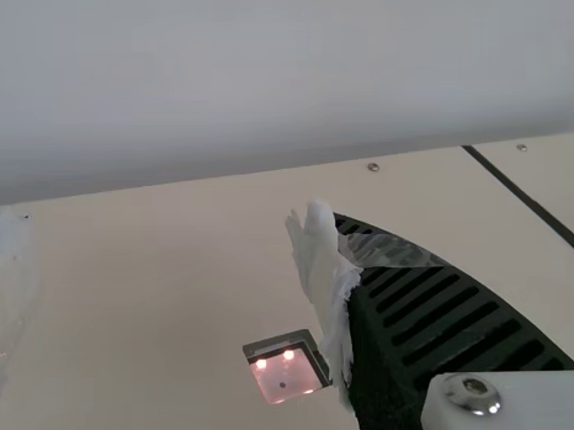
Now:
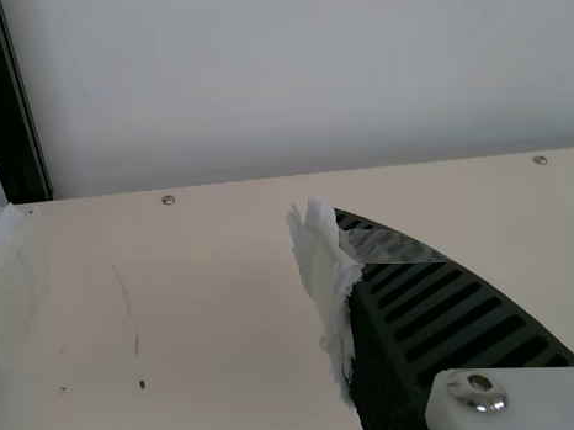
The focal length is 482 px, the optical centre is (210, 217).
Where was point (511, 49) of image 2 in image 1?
[343, 56]
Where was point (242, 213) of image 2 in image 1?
[61, 236]
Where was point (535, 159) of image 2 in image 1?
[368, 166]
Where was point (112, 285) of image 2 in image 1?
out of view
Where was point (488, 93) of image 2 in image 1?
[324, 98]
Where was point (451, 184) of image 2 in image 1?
[288, 193]
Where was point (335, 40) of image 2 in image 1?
[161, 40]
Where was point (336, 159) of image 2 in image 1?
[176, 166]
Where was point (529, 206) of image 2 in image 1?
[359, 215]
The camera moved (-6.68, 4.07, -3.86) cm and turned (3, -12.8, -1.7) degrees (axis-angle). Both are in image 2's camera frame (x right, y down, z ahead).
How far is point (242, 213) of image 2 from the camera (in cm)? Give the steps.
Match in image 1: (61, 236)
Lens distortion: small
Corrected for the turn = (61, 236) rotated by (-3, 12.8, 1.7) degrees = (172, 257)
Parallax in x = 172 - 242 = -70 px
Pixels from centre = 172 - 210 = -38 px
Depth = (focal length · move right - pixels from centre · move ahead) / parallax = (482 · (-6.68) - (-38) · (-3.86)) / (-70) = (-3219.76 - 146.68) / (-70) = -3366.44 / (-70) = 48.1 cm
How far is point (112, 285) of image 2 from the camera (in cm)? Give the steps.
Match in image 1: out of view, so can't triangulate
Depth by eye ≈ 41.7 cm
